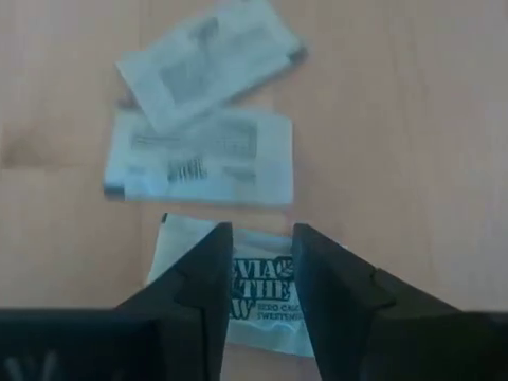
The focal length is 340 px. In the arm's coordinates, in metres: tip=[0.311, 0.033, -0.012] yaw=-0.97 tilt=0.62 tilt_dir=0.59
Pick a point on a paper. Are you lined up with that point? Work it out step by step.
Paper: pixel (232, 47)
Where the gripper would land if it went straight down: (263, 247)
Offset right in the picture ≈ -0.009 m
Offset up in the picture ≈ 0.073 m
Picture right, in the arm's axes = (cos(yaw), sin(yaw)) = (cos(-0.97), sin(-0.97)) = (0.565, -0.825)
Picture up, in the arm's axes = (-sin(yaw), cos(yaw)) = (0.825, 0.565)
Move = offset right × picture right + offset up × picture up = -0.009 × (0.565, -0.825) + 0.073 × (0.825, 0.565) = (0.055, 0.049) m
Goal = tip + move = (0.311, 0.033) + (0.055, 0.049) = (0.366, 0.082) m
Length of the move = √(0.055² + 0.049²) = 0.074 m
Lined up (within 0.02 m)? 0.074 ≥ 0.02, so no
